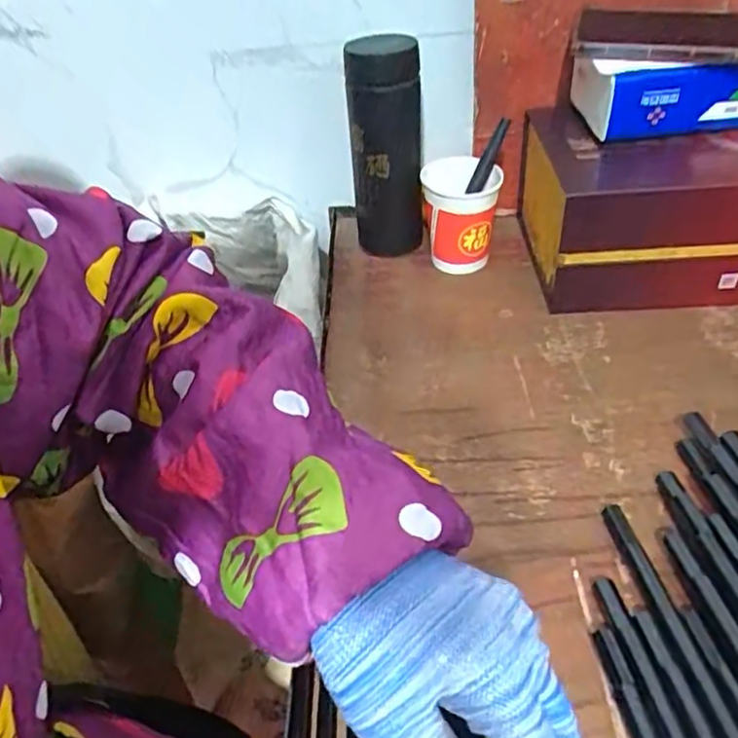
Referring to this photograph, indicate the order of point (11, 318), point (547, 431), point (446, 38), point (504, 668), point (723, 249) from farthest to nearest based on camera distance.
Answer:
point (446, 38) → point (723, 249) → point (547, 431) → point (11, 318) → point (504, 668)

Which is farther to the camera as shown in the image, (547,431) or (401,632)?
(547,431)

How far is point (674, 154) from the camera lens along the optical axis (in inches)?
20.08

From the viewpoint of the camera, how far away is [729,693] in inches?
11.97

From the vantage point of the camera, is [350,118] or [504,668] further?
[350,118]

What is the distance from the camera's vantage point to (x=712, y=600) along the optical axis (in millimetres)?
331

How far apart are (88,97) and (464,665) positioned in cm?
61.6

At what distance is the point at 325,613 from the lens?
216 millimetres

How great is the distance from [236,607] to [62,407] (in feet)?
0.386

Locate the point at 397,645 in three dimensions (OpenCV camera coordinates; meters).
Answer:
(0.010, 0.091, 0.211)

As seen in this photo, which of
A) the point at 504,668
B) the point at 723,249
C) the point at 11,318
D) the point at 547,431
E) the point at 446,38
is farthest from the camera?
the point at 446,38

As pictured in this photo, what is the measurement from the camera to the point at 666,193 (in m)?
0.454

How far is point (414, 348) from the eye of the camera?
51.2 centimetres

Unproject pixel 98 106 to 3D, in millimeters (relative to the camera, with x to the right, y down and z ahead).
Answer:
(-260, -252, 614)

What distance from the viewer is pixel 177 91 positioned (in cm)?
60.8

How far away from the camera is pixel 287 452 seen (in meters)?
0.242

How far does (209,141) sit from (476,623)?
0.554 meters

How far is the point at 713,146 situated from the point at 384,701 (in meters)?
0.481

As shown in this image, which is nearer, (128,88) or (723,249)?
(723,249)

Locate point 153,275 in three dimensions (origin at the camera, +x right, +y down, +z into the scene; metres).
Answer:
(-0.105, -0.046, 0.310)

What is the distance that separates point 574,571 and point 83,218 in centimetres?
31.6

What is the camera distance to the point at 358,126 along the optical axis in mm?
544

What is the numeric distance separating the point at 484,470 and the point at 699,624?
14.6 cm
